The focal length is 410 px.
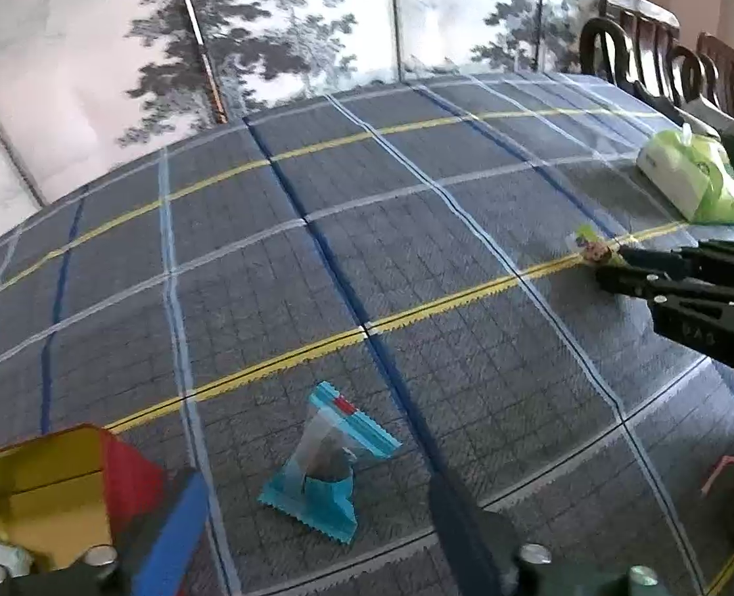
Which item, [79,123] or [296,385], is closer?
[296,385]

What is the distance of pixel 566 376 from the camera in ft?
0.638

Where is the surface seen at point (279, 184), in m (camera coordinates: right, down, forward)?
(-0.070, -0.097, 0.324)

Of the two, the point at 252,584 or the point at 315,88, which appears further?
the point at 315,88

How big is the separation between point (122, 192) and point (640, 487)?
484 millimetres

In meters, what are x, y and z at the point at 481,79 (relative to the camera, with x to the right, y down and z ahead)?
(0.171, -0.320, 0.509)

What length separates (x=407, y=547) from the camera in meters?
0.143

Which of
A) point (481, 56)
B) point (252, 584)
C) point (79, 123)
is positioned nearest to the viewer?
point (252, 584)

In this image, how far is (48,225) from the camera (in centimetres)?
34.4

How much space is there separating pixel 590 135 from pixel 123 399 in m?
0.514

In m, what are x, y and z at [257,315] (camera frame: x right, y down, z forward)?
(-0.063, 0.009, 0.230)

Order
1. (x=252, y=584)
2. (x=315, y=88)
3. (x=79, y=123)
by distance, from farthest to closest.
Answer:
1. (x=315, y=88)
2. (x=79, y=123)
3. (x=252, y=584)

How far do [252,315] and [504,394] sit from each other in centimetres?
14.6

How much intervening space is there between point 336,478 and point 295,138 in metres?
0.337

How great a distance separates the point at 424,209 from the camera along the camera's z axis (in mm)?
289

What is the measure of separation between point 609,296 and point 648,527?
143 millimetres

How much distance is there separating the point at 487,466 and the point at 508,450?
14 mm

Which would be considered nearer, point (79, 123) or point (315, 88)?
point (79, 123)

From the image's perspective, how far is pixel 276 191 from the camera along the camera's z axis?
0.317m

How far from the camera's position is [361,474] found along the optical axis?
165 mm

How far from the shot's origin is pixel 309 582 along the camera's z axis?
0.437 ft

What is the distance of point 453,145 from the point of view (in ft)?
1.174

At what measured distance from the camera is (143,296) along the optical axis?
248 millimetres
